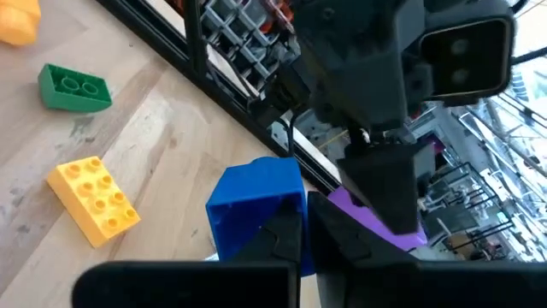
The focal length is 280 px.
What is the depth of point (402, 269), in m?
0.038
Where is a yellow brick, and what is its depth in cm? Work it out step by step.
Pixel: (103, 213)
Edge pixels: (68, 163), (117, 234)
Apparent size = sqrt((117 - 68)^2 + (234 - 163)^2) = 86 px
Physical size: about 6.1 cm
Depth = focal length * physical size / apparent size = 280 * 6.1 / 86 = 19.9 cm
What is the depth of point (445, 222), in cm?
356.7
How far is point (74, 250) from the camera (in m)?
0.191
